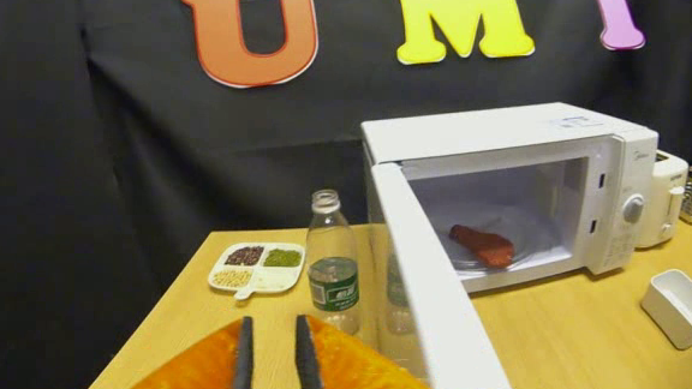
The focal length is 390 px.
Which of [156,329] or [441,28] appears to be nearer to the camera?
[156,329]

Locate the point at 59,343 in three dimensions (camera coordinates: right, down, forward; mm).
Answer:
(-574, 387, 585)

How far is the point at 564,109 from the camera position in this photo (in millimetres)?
567

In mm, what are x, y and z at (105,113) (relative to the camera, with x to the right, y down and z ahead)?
(-505, -187, 677)

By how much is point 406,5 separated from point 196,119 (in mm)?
533

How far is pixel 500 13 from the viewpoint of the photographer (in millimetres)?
745

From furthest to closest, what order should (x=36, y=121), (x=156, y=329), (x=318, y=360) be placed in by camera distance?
(x=36, y=121) → (x=156, y=329) → (x=318, y=360)

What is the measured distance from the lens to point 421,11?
73.5 cm

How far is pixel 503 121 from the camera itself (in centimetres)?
52.9

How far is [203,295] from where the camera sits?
0.54 metres

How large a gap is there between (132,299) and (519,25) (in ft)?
3.82

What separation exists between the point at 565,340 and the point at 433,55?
2.189 ft

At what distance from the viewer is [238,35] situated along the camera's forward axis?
703mm

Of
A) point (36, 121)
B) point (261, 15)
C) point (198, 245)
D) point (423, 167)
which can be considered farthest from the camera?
point (198, 245)

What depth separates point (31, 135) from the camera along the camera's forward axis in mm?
525

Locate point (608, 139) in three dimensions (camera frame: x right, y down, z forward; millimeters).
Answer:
(336, -64, 398)

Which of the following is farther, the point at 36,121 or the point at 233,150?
the point at 233,150

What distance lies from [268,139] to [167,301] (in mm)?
422

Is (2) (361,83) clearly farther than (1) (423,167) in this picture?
Yes

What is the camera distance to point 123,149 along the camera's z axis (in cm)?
72.2

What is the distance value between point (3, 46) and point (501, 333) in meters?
0.94

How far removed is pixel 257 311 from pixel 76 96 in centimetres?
59.0

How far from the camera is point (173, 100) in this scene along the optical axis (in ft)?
2.33
